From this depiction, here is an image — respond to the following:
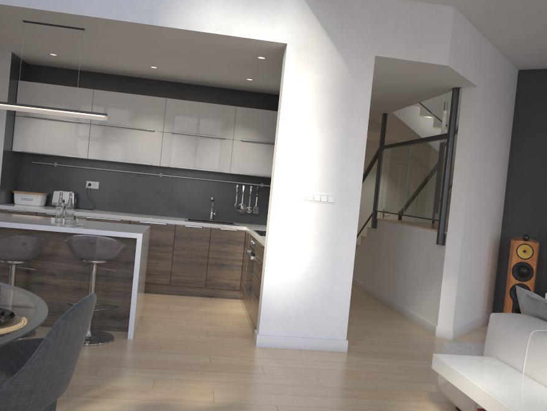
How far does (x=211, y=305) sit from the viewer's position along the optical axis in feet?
19.4

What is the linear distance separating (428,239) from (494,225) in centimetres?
95

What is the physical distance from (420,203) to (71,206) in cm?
367

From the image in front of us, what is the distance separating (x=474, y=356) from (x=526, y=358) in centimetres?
30

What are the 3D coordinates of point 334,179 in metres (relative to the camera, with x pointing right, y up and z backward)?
(0.51, 0.22, -4.57)

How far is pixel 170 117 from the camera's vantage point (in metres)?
6.39

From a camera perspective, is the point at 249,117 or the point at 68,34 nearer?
the point at 68,34

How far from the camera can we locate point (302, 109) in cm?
451

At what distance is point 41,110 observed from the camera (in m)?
4.58

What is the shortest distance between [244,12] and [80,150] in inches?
113

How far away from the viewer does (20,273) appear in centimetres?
443

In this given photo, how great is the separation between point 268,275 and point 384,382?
123cm

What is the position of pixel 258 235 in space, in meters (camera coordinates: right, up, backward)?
(-0.14, -0.29, -5.26)

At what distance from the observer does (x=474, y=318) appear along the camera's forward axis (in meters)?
6.01

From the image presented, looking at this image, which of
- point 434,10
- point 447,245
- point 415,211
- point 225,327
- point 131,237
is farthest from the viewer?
point 415,211

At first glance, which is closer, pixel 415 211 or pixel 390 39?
pixel 390 39

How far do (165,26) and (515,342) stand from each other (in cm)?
333

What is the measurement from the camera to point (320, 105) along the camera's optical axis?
4.53 meters

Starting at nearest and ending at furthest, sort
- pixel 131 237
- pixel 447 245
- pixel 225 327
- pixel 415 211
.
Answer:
pixel 131 237 → pixel 225 327 → pixel 447 245 → pixel 415 211

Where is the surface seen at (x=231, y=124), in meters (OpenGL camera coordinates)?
(-0.50, 0.96, -6.50)

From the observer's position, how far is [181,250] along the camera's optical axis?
20.3 ft

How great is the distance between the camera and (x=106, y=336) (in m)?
4.34

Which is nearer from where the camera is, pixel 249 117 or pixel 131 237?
pixel 131 237
